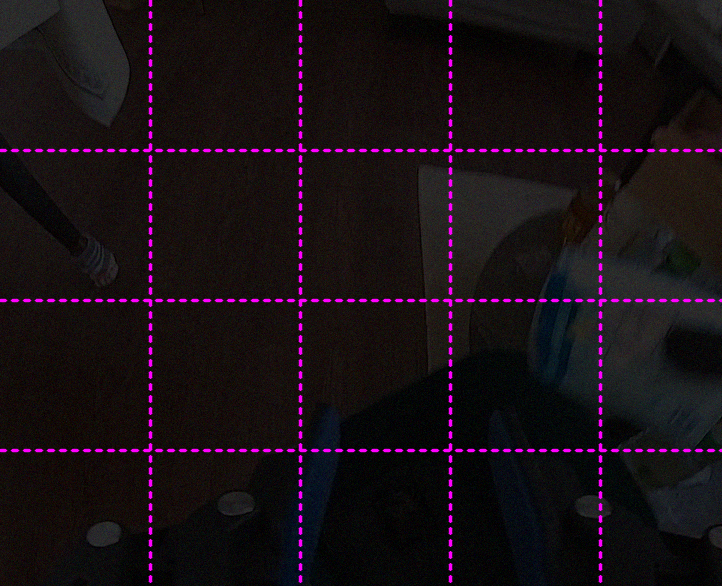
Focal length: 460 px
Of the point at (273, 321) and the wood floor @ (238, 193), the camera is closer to the point at (273, 321).
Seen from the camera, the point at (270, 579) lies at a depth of 2.5 inches.
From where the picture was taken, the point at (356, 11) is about 46.1 inches away.
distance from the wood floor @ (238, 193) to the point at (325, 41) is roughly 22.4 inches
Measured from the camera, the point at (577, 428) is 11.9 inches away.
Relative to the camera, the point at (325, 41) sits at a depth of 41.5 inches.
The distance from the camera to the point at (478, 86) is 39.5 inches.
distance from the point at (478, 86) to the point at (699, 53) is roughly 37.2 inches
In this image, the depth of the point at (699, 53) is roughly 5.8 inches.
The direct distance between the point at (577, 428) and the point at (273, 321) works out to 17.2 inches.
